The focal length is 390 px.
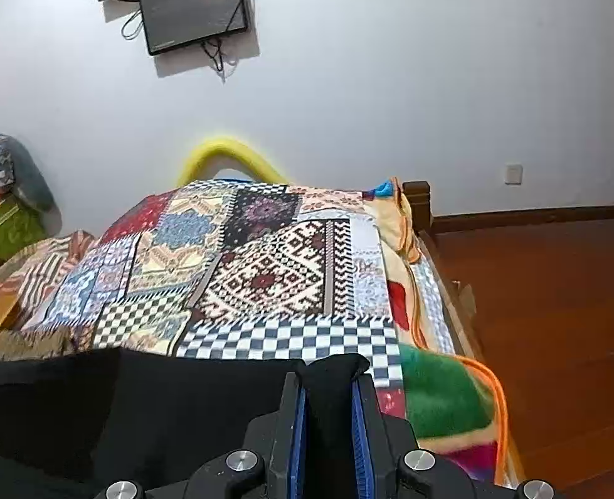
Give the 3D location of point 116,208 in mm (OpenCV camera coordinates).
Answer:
(-867, -203, 1619)

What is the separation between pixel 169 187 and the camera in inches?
62.35

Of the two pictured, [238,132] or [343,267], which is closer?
[343,267]

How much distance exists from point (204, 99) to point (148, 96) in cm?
23.4

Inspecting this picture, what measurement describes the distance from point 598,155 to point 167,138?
194.1 centimetres

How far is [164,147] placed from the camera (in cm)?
149.9

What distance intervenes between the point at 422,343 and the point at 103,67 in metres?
1.571

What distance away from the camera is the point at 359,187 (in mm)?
1585

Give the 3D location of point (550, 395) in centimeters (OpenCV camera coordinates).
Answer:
(65.6, 37.6, 83.8)

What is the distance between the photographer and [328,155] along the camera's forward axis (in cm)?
152.0

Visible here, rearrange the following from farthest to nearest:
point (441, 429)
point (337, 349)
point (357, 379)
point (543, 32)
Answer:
point (543, 32), point (337, 349), point (441, 429), point (357, 379)

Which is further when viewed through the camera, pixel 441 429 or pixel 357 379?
pixel 441 429

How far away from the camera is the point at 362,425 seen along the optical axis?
0.088m

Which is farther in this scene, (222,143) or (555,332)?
(222,143)

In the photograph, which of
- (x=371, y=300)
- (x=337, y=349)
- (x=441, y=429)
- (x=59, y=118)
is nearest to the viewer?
(x=441, y=429)

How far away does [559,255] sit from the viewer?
53.51 inches

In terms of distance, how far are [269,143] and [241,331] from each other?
3.861 ft

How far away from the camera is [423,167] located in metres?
1.535

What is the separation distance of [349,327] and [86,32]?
62.97 inches

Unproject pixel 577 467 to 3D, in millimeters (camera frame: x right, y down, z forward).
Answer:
(639, 494, 641)

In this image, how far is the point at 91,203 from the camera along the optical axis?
160.3 centimetres

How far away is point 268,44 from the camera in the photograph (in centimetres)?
130.0

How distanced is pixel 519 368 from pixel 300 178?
108.2cm
